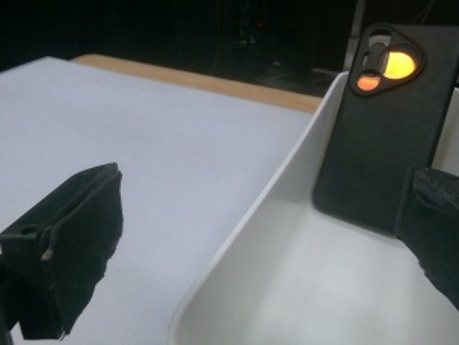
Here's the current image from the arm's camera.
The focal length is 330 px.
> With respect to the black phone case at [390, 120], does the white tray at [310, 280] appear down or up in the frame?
Down.
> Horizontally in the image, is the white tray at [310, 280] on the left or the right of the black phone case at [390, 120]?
Left.
